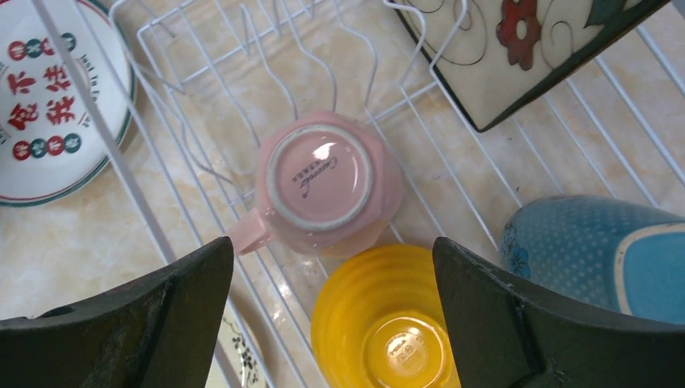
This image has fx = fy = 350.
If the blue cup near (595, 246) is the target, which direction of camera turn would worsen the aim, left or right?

Left.

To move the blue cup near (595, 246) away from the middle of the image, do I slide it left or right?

Right.

